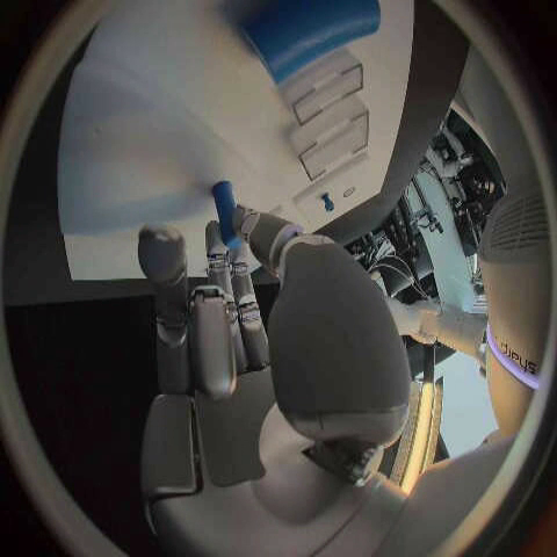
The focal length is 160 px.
the board at 151,152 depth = 2.8 in
the small blue peg at 223,209 depth estimate = 4.5 in
estimated 3D distance, the board at 151,152 to the small blue peg at 223,209 = 2.5 in
the surface at 257,174-the surface at 359,183 closer to camera = The surface at 257,174
